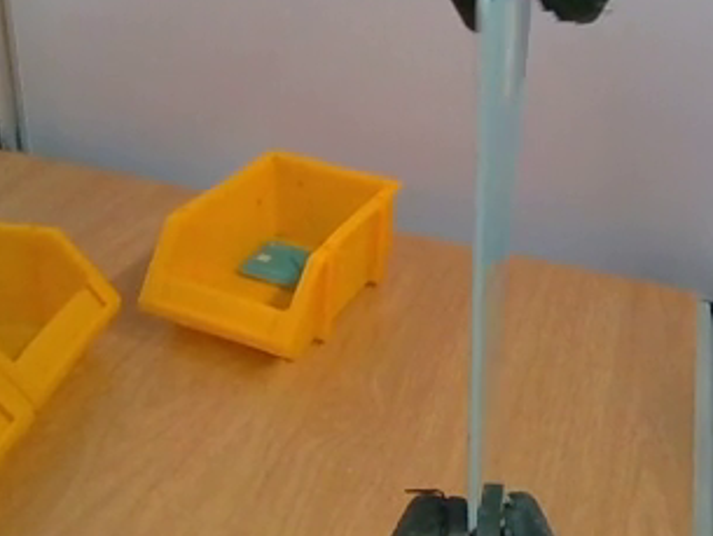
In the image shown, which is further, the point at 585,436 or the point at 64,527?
the point at 585,436

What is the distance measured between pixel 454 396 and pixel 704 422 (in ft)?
0.56

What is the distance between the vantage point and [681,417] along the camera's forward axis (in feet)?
1.99

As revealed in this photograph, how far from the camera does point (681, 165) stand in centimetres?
75.5

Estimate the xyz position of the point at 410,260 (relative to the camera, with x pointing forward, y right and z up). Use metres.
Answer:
(0.772, 0.047, 0.006)

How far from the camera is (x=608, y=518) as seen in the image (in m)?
0.53

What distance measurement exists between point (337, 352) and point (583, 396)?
0.571 ft

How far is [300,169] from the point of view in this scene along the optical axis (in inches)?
29.49

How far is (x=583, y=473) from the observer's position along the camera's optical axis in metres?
0.56

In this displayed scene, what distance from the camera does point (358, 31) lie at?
790mm

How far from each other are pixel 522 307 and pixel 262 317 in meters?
0.21

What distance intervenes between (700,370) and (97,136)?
0.61 m

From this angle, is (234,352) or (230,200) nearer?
(234,352)

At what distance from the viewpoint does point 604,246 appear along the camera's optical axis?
32.05 inches

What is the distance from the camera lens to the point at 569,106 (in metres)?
0.76

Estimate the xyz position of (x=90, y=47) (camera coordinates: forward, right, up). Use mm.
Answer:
(884, -248, 208)

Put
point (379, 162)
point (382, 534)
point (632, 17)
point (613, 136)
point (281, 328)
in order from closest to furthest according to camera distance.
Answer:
point (382, 534) < point (281, 328) < point (632, 17) < point (613, 136) < point (379, 162)

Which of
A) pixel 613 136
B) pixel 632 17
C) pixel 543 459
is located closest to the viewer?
pixel 543 459

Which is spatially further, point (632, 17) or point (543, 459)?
point (632, 17)

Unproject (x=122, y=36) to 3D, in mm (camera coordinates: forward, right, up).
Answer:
(867, -214, 215)

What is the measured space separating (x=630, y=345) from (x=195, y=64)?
467mm

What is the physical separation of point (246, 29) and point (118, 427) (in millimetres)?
394

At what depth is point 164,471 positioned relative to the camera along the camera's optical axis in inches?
21.74
